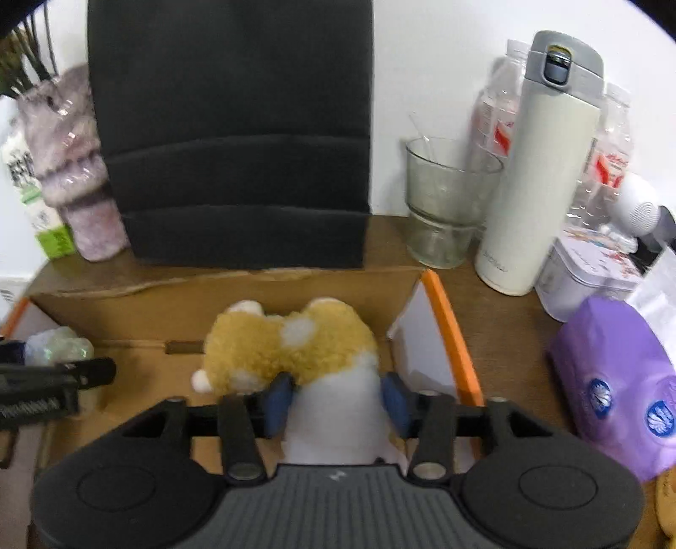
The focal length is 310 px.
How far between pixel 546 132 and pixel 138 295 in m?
0.30

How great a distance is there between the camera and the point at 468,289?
268 mm

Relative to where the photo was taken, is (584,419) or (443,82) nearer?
(584,419)

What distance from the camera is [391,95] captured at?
259mm

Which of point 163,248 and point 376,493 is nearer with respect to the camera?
point 376,493

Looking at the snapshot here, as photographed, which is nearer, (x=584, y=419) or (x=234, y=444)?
(x=234, y=444)

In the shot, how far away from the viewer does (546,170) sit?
174mm

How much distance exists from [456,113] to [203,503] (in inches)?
13.77

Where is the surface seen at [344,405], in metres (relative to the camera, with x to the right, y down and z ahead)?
(0.002, 0.046, 0.137)

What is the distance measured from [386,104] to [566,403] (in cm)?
31.3

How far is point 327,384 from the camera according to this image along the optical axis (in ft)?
0.48

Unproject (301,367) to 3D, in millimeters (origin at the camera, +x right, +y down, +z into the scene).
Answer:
(-19, 32, 154)

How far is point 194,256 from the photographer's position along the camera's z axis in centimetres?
28.9

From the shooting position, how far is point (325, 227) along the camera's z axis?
0.821 ft

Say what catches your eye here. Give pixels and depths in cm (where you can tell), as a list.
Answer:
- glass [443, 203]
- yellow-and-white plush toy [295, 337]: 16.4 cm

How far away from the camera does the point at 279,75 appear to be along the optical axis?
16.6cm

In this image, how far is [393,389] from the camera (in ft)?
0.38

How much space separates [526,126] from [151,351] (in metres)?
0.33
